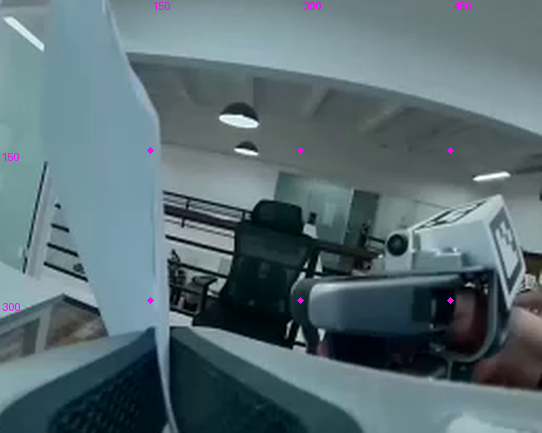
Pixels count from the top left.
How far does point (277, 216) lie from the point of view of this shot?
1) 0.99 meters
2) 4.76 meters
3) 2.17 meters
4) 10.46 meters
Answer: 3
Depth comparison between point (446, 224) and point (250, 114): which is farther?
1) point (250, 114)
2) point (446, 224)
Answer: 1
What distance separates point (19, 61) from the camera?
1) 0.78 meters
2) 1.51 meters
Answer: 2
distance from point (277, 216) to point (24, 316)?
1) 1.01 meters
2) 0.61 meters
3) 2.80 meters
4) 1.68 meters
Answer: 4
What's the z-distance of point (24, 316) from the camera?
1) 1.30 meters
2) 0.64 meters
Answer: 2
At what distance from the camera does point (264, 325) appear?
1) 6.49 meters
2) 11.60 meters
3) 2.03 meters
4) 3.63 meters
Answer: 3
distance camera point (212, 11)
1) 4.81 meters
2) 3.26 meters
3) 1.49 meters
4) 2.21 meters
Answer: 4
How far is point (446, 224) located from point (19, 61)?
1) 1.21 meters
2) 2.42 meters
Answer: 2
